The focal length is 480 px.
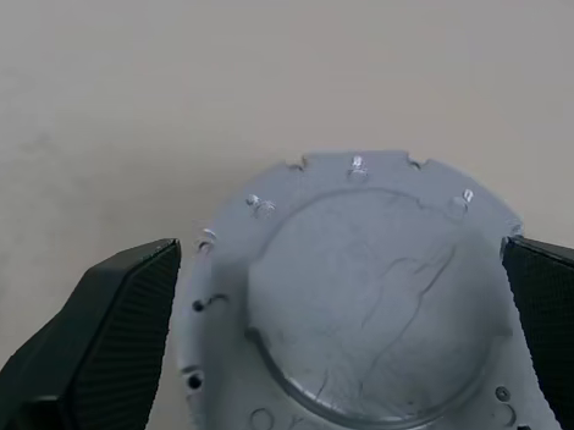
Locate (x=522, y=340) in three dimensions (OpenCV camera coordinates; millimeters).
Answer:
(50, 27, 104)

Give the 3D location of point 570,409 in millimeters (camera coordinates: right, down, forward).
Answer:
(45, 31, 77)

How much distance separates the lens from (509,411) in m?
0.10

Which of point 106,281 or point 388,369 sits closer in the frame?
point 106,281

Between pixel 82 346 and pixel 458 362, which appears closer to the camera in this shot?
pixel 82 346

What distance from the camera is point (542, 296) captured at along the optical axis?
0.280 feet

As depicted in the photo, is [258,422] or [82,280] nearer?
[82,280]

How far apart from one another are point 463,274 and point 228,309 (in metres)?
0.05

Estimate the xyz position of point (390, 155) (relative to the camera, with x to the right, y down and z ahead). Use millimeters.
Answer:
(25, -14, 116)

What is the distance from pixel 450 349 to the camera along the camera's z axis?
0.10m

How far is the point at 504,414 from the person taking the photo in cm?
9.7

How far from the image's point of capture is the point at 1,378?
0.198ft

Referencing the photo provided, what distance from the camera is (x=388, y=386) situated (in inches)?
3.91

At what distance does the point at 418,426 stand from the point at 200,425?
0.142 feet

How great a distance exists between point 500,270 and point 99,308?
0.09 metres

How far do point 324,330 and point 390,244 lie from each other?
0.03 meters

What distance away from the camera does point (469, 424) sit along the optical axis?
97 millimetres

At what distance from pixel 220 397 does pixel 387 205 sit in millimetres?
56

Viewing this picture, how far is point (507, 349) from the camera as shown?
0.338ft

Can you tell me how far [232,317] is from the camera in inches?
4.25
